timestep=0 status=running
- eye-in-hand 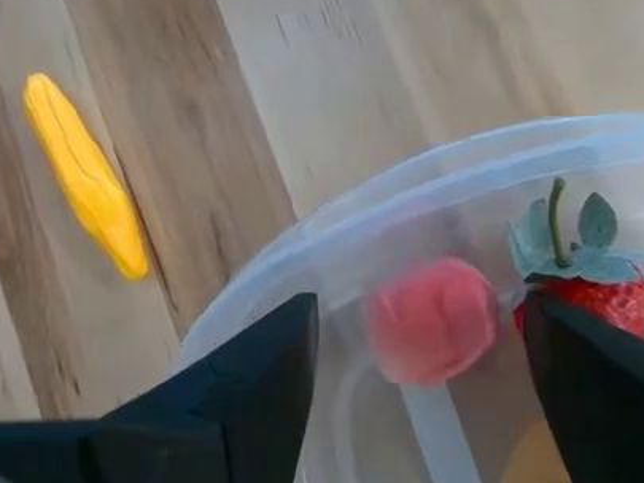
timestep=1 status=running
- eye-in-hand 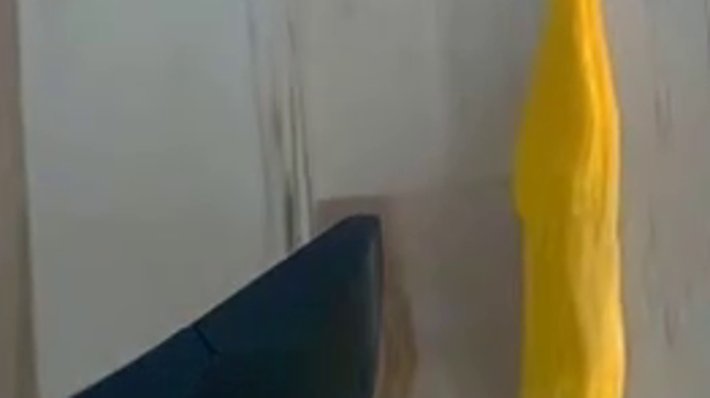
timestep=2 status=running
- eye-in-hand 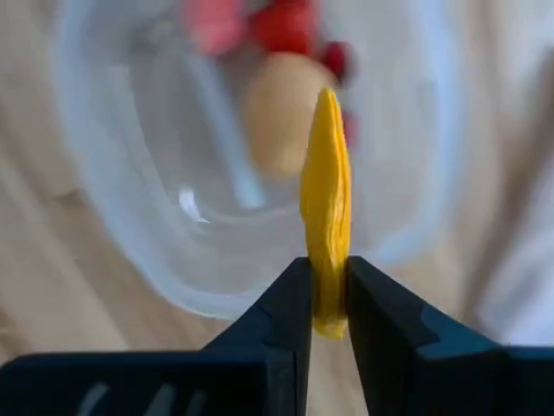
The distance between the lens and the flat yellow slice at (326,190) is 10.2cm.
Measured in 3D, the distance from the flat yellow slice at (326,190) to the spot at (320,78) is 9.1cm.
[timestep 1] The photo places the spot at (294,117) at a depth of 13.2cm.
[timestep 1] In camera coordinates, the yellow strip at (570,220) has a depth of 11.5cm.
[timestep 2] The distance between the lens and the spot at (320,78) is 17.4cm.
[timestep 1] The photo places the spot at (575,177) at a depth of 11.4cm.
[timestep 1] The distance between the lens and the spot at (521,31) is 12.4cm.
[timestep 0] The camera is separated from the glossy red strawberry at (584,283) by 10.8cm.
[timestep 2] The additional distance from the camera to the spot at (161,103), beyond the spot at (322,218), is 9.8cm.
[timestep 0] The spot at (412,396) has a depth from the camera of 14.2cm.
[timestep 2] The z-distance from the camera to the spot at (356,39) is 21.2cm.
